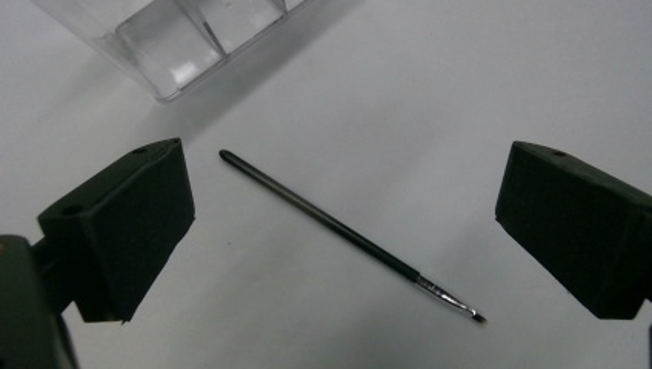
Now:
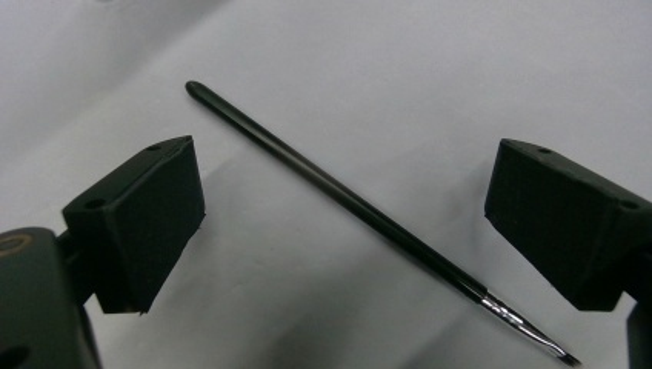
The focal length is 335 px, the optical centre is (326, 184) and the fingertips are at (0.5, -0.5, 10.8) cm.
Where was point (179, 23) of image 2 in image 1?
[214, 114]
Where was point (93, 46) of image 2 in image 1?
[159, 132]
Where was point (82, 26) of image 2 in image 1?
[152, 120]
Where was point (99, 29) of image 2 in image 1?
[163, 121]
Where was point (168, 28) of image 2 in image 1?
[207, 117]
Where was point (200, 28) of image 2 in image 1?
[228, 116]
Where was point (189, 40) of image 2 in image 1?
[221, 124]
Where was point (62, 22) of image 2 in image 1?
[140, 119]
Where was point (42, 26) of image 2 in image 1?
[127, 123]
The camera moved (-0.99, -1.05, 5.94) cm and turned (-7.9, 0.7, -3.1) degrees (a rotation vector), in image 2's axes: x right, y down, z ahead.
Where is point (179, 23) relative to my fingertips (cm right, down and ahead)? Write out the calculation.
In image 1: (214, 114)
Lens distortion: small
With the camera's turn undone = (214, 114) rotated by (7.9, -0.7, 3.1) degrees = (210, 57)
Shift in y = 57 - 23 = 34 px
Pixels from centre = 57 - 184 = -127 px
Depth = (focal length · move down - pixels from centre · move ahead) / shift = (335 · (-1.05) - (-127) · 5.94) / 34 = (-351.75 - (-754.38)) / 34 = 402.63 / 34 = 11.8 cm
Right of the camera = (x - centre x) · depth / focal length = (179 - 326) · 11.8 / 335 = -5.2 cm
Down from the camera = (y - centre y) · depth / focal length = (23 - 184) · 11.8 / 335 = -5.7 cm
Offset = (right, down, depth) - fingertips = (-5.2, -5.7, 11.8) - (0.5, -0.5, 10.8) = (-5.7, -5.2, 1.0) cm
If I closed now, would that point be between the fingertips? no
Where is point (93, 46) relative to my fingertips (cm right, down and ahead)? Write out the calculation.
In image 1: (159, 132)
Lens distortion: small
With the camera's turn undone = (159, 132) rotated by (7.9, -0.7, 3.1) degrees = (153, 73)
Shift in x = 153 - 93 = 60 px
Pixels from centre = 153 - 326 = -173 px
Depth = (focal length · move right - pixels from centre · move ahead) / shift = (335 · (-0.99) - (-173) · 5.94) / 60 = (-331.65 - (-1027.62)) / 60 = 695.97 / 60 = 11.6 cm
Right of the camera = (x - centre x) · depth / focal length = (93 - 326) · 11.6 / 335 = -8.1 cm
Down from the camera = (y - centre y) · depth / focal length = (46 - 184) · 11.6 / 335 = -4.8 cm
Offset = (right, down, depth) - fingertips = (-8.1, -4.8, 11.6) - (0.5, -0.5, 10.8) = (-8.6, -4.3, 0.8) cm
If I closed now, would that point be between the fingertips? no
